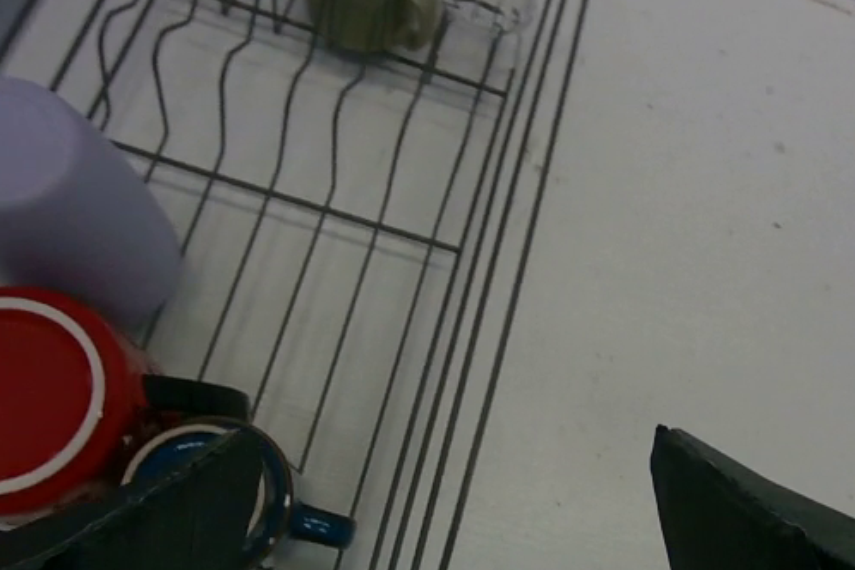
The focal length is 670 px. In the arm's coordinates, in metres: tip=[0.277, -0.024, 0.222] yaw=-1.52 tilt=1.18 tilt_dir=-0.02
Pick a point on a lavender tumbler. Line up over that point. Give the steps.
Lavender tumbler: at (35, 193)
Spot straight below the gripper: (388, 549)
Gap right in the image ≈ -0.134 m
Gap up in the image ≈ 0.106 m
Image right, in the arm's axes = (cos(yaw), sin(yaw)) = (cos(-1.52), sin(-1.52)) = (0.051, -0.999)
Image up, in the arm's axes = (-sin(yaw), cos(yaw)) = (0.999, 0.051)
Move = gap right × image right + gap up × image up = -0.134 × (0.051, -0.999) + 0.106 × (0.999, 0.051) = (0.099, 0.139) m
Target = tip + move = (0.277, -0.024) + (0.099, 0.139) = (0.376, 0.115) m
Length of the move = √(0.099² + 0.139²) = 0.171 m
Lined up before moving (within 0.02 m)? 0.171 ≥ 0.02, so no
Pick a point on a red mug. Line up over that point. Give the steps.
Red mug: at (42, 399)
Spot straight below the gripper: (388, 549)
Gap right in the image ≈ -0.127 m
Gap up in the image ≈ 0.040 m
Image right, in the arm's axes = (cos(yaw), sin(yaw)) = (cos(-1.52), sin(-1.52)) = (0.051, -0.999)
Image up, in the arm's axes = (-sin(yaw), cos(yaw)) = (0.999, 0.051)
Move = gap right × image right + gap up × image up = -0.127 × (0.051, -0.999) + 0.040 × (0.999, 0.051) = (0.033, 0.129) m
Target = tip + move = (0.277, -0.024) + (0.033, 0.129) = (0.310, 0.105) m
Length of the move = √(0.033² + 0.129²) = 0.133 m
Lined up before moving (within 0.02 m)? 0.133 ≥ 0.02, so no
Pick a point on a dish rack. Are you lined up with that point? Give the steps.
Dish rack: at (351, 198)
Spot straight below the gripper: (388, 549)
Gap right in the image ≈ -0.032 m
Gap up in the image ≈ 0.196 m
Image right, in the arm's axes = (cos(yaw), sin(yaw)) = (cos(-1.52), sin(-1.52)) = (0.051, -0.999)
Image up, in the arm's axes = (-sin(yaw), cos(yaw)) = (0.999, 0.051)
Move = gap right × image right + gap up × image up = -0.032 × (0.051, -0.999) + 0.196 × (0.999, 0.051) = (0.194, 0.042) m
Target = tip + move = (0.277, -0.024) + (0.194, 0.042) = (0.471, 0.018) m
Length of the move = √(0.194² + 0.042²) = 0.198 m
Lined up (within 0.02 m)? 0.198 ≥ 0.02, so no
